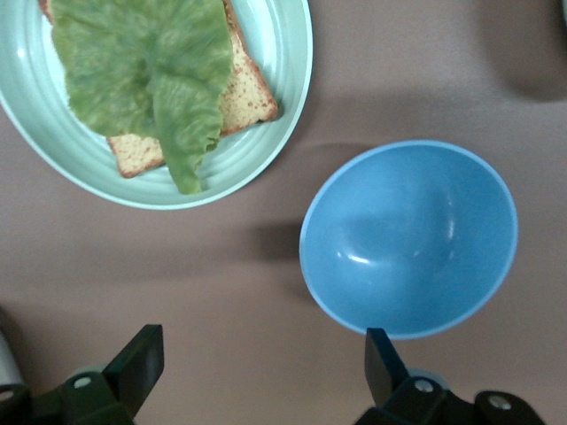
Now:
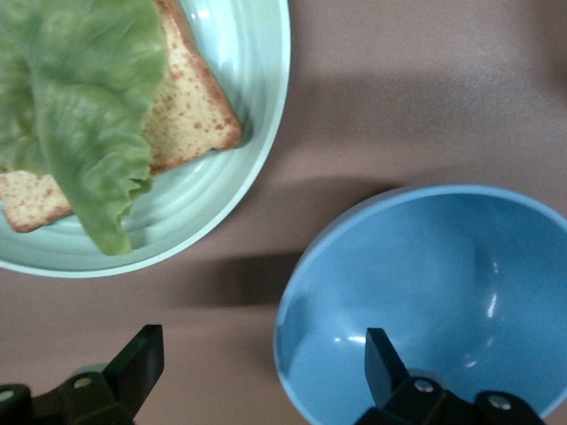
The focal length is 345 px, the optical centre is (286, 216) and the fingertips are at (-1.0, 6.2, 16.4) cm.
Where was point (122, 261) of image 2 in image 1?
[193, 199]
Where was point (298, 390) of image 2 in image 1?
[317, 290]
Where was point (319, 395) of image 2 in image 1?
[332, 295]
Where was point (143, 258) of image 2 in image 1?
[208, 196]
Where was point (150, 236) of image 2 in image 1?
[210, 183]
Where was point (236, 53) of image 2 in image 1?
[275, 56]
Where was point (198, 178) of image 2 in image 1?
[245, 143]
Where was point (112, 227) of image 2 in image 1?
[190, 172]
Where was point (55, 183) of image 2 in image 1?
[152, 143]
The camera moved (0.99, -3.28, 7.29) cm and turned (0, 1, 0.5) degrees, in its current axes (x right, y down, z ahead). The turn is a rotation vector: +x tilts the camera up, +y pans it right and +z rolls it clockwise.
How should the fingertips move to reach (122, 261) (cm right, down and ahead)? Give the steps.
Same point in image 1: (193, 199)
Lens distortion: small
Without the rotation = (193, 199) rotated by (0, -1, -0.5) degrees = (186, 200)
Disparity in x = 186 − 122 = 64 px
Pixels from centre = 186 − 286 = -100 px
Depth = (focal length × move right − pixels from centre × move ahead) / disparity = (345 × 0.99 − (-100) × 7.29) / 64 = (341.55 − (-729)) / 64 = 1070.55 / 64 = 16.7 cm
Right of the camera = (x − centre x) × depth / focal length = (122 − 286) × 16.7 / 345 = -7.9 cm
Down from the camera = (y − centre y) × depth / focal length = (261 − 216) × 16.7 / 345 = 2.2 cm
Offset = (right, down, depth) − fingertips = (-7.9, 2.2, 16.7) − (-1.0, 6.2, 16.4) = (-6.9, -4.0, 0.3) cm
Would closing now pinch that exact spot? no
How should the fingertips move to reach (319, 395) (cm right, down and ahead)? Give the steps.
Same point in image 1: (332, 295)
Lens distortion: small
Without the rotation = (332, 295) rotated by (0, -1, -0.5) degrees = (327, 294)
Disparity in y = 294 − 395 = -101 px
Pixels from centre = 294 − 216 = 78 px
Depth = (focal length × move down − pixels from centre × move ahead) / disparity = (345 × (-3.28) − 78 × 7.29) / (-101) = (-1131.6 − 568.62) / (-101) = -1700.22 / (-101) = 16.8 cm
Right of the camera = (x − centre x) × depth / focal length = (319 − 286) × 16.8 / 345 = 1.6 cm
Down from the camera = (y − centre y) × depth / focal length = (395 − 216) × 16.8 / 345 = 8.7 cm
Offset = (right, down, depth) − fingertips = (1.6, 8.7, 16.8) − (-1.0, 6.2, 16.4) = (2.6, 2.5, 0.4) cm
Would closing now pinch that exact spot? no
